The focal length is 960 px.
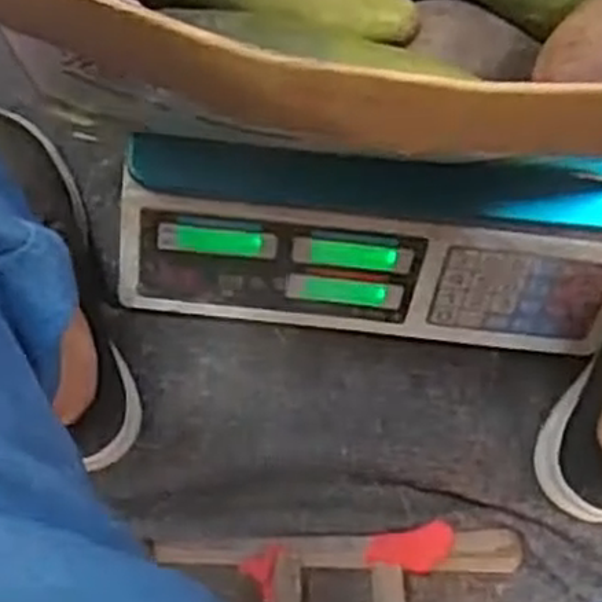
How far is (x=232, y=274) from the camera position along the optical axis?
628mm

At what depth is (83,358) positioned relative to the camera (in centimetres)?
56.0

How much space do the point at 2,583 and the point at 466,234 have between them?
1.374 ft

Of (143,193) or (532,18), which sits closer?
(532,18)

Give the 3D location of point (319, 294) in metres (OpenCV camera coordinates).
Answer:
(0.012, -0.004, 0.639)

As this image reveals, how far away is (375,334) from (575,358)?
0.136m

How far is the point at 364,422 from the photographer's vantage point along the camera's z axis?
672mm

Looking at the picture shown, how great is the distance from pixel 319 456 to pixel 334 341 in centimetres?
8.1

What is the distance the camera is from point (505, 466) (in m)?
0.669

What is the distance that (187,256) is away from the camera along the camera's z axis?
24.33 inches

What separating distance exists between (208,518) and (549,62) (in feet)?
1.220

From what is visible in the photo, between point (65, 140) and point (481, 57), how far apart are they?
0.317 meters

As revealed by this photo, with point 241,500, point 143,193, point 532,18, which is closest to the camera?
point 532,18

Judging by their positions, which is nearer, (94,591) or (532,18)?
(94,591)

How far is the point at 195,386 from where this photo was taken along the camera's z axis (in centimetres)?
66.7

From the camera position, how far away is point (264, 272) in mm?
629

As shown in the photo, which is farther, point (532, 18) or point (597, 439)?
point (597, 439)

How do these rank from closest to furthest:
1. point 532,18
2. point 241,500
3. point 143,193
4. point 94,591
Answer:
point 94,591
point 532,18
point 143,193
point 241,500

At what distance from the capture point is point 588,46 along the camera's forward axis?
437 millimetres

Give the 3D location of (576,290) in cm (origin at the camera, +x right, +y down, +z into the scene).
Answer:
(17.8, -0.7, 62.8)

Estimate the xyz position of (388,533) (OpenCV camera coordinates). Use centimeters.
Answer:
(5.9, 15.9, 65.7)

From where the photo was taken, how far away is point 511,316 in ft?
2.120

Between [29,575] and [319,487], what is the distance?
0.426 meters
